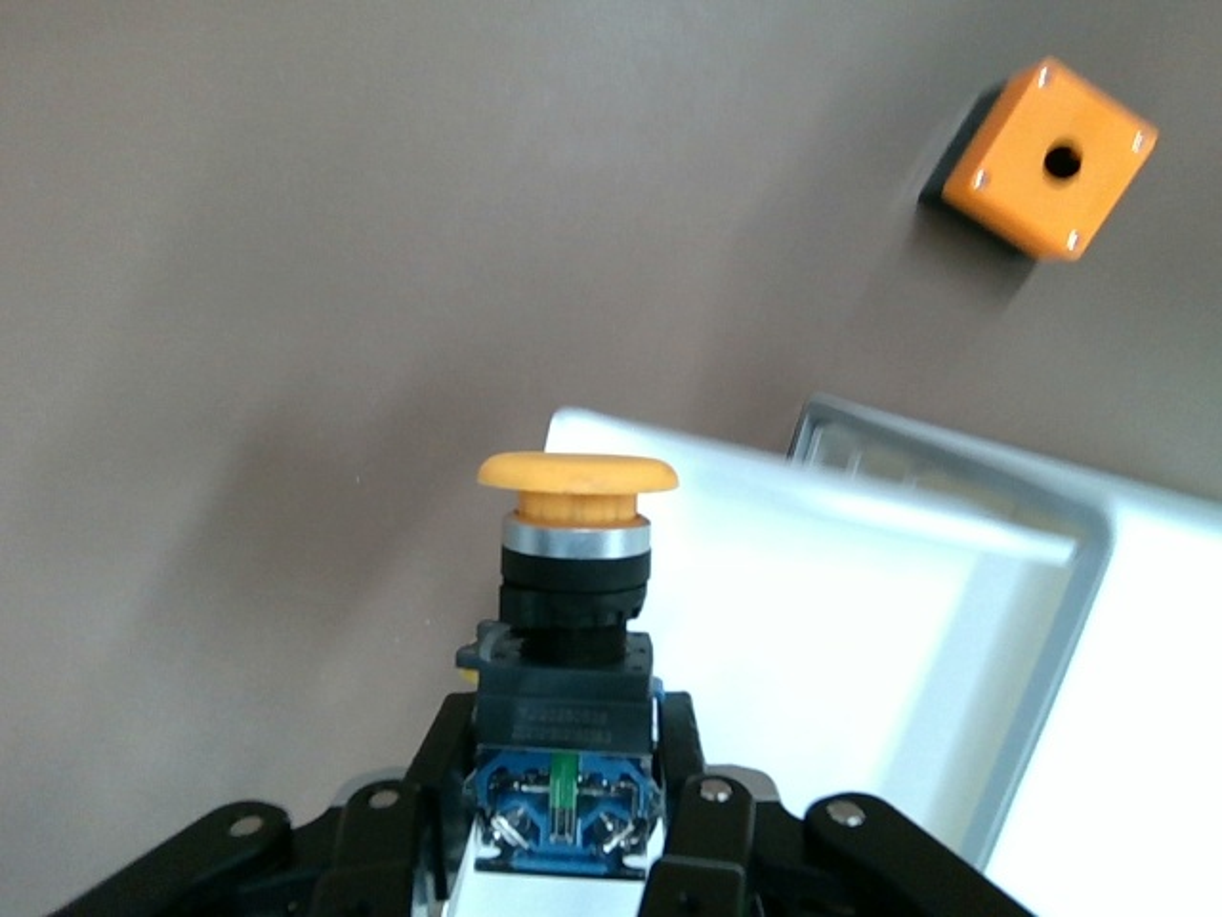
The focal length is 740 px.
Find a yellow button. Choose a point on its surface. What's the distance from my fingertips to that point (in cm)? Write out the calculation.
Where the fingertips would meet: pixel (566, 730), depth ≈ 16.4 cm
Yellow button: pixel (1054, 153), depth ≈ 40.0 cm
Forward = object depth - fingertip depth = 40.0 - 16.4 = 23.6 cm
Right of the fingertips ≈ 25.1 cm
Down from the fingertips ≈ -22.8 cm
Total distance = √(forward² + right² + down²) = √(23.6² + 25.1² + (-22.8)²) = 41.3 cm
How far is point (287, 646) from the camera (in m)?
0.51
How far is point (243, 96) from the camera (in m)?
0.43
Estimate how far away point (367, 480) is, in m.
0.48
